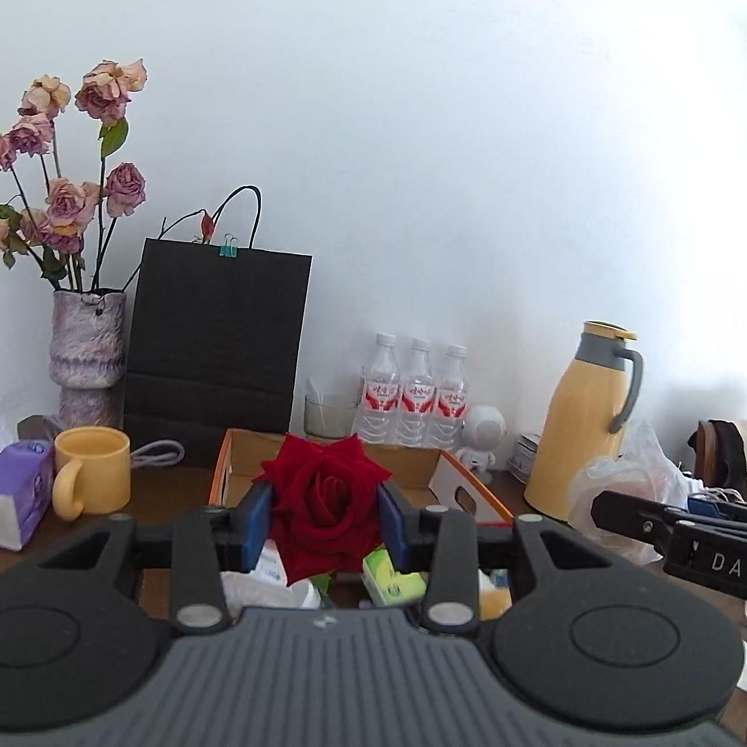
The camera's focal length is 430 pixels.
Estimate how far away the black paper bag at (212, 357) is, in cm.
62.9
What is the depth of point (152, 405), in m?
0.598
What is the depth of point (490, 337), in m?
0.733
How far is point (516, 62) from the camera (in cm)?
61.5
